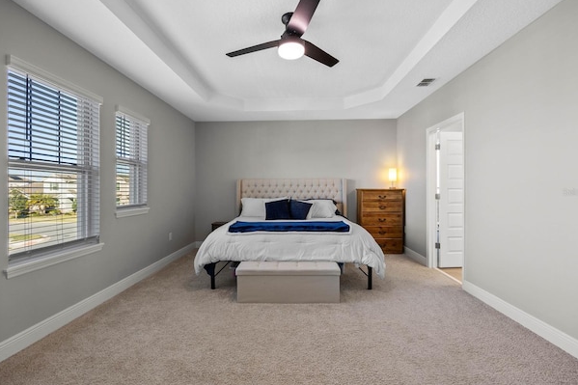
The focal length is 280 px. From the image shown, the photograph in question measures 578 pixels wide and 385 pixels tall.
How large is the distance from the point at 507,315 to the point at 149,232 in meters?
4.19

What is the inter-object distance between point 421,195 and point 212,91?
3.68 metres

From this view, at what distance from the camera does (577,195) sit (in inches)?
77.5

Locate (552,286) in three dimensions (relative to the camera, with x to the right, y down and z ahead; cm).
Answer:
(202, 72, 216)

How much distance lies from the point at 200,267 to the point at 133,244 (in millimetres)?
952

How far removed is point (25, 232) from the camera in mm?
2132

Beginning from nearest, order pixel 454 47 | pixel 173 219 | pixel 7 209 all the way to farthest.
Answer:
pixel 7 209 → pixel 454 47 → pixel 173 219

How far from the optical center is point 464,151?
3.26 m

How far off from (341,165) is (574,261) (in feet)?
12.5

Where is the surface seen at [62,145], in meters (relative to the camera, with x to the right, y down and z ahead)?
(-1.97, -0.41, 2.44)

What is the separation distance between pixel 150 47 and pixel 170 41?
1.14ft

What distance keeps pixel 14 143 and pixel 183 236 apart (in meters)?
3.28

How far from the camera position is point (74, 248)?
2603mm

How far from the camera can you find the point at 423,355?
1994mm

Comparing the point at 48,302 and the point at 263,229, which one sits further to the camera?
the point at 263,229

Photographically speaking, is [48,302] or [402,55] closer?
[48,302]

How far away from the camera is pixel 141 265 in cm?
367

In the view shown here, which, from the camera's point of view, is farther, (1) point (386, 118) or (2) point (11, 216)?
(1) point (386, 118)

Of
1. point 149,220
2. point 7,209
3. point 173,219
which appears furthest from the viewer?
point 173,219

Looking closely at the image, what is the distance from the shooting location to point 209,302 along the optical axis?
295cm

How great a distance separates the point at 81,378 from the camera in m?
1.76

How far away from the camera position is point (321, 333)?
2311 millimetres

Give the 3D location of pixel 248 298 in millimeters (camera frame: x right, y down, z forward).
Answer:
(-421, 1102, 2925)
